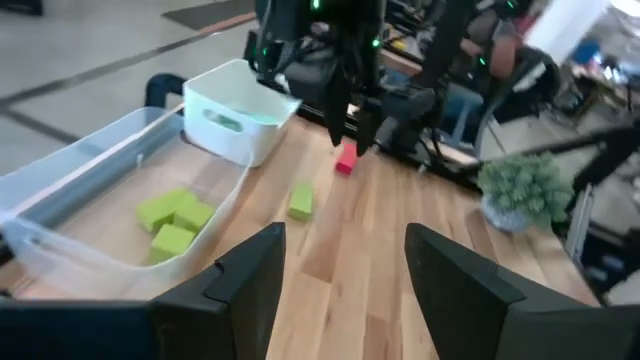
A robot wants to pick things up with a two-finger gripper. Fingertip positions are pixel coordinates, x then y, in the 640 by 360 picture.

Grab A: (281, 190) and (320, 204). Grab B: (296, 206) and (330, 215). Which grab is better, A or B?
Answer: A

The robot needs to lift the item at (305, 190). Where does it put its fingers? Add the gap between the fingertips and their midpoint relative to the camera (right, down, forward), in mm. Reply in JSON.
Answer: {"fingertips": [[283, 195], [317, 205]], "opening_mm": 50, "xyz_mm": [-30, 24, 453]}

